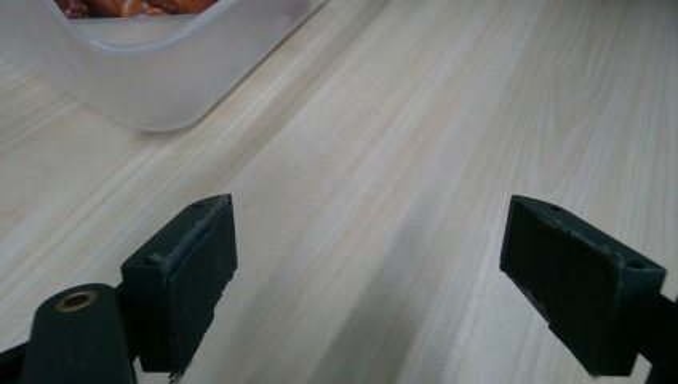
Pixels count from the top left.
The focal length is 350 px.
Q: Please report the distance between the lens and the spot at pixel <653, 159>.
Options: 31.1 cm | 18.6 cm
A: 18.6 cm
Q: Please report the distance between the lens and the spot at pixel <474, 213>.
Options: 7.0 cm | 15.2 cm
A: 15.2 cm
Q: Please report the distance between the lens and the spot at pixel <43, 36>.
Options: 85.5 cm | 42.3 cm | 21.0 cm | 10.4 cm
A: 10.4 cm
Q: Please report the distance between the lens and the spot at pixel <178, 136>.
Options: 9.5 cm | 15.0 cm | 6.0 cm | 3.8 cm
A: 15.0 cm
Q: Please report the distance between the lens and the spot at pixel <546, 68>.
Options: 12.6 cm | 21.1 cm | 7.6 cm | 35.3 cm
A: 21.1 cm
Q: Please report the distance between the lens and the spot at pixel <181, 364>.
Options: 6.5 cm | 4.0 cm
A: 6.5 cm
